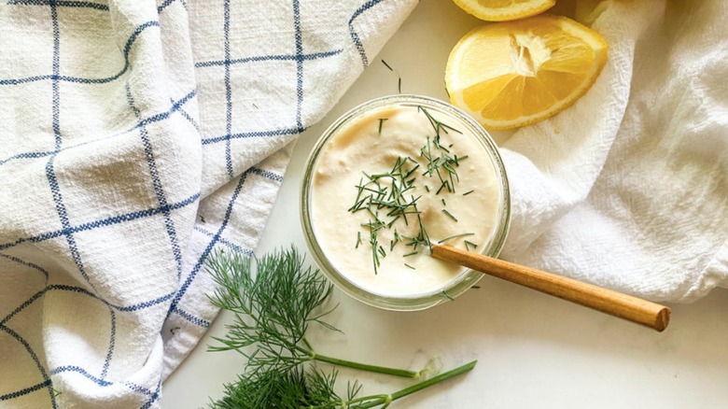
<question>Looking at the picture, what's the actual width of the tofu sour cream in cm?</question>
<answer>8.1 cm.</answer>
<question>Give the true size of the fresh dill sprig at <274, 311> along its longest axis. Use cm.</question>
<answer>10.2 cm.</answer>
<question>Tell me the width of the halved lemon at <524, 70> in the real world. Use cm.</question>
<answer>4.3 cm.</answer>
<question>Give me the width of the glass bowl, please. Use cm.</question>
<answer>8.4 cm.</answer>
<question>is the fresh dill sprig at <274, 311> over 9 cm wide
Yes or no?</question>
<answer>No.</answer>
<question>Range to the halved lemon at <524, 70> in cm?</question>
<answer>45.5 cm.</answer>
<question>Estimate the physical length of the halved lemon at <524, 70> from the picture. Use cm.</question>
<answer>6.9 cm.</answer>
